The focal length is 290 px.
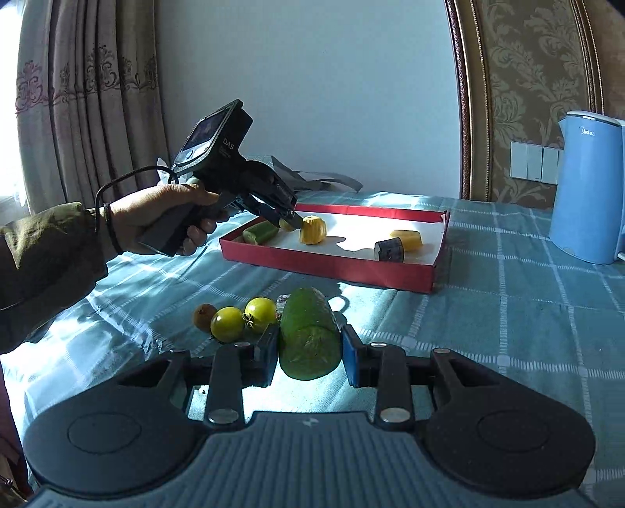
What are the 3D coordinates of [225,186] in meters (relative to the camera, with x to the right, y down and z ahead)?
(-0.096, -0.084, 0.315)

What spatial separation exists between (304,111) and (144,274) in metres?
0.706

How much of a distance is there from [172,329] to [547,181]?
0.812m

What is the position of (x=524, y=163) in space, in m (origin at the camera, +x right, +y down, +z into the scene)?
(0.516, -0.233, 0.534)

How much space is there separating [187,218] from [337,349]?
0.773ft

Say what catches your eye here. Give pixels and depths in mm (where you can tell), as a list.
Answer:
- checked teal cloth [508, 313]: 252 mm
- tray [328, 262]: 348 mm
- kettle [590, 188]
- brown kiwi [204, 315]: 284 mm

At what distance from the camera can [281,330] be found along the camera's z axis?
12.9cm

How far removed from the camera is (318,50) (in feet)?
2.412

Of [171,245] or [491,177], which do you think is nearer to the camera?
[171,245]

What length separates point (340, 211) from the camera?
523 mm

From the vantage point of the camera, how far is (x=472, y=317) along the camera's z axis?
25.9cm

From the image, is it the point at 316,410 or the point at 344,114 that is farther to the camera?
the point at 344,114

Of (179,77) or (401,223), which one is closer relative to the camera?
(401,223)

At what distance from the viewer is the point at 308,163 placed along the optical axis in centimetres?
93.3

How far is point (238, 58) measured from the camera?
0.873 meters

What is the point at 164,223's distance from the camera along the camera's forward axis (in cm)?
27.5

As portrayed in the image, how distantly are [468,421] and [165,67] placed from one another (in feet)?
5.093

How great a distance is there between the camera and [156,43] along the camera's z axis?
994 millimetres
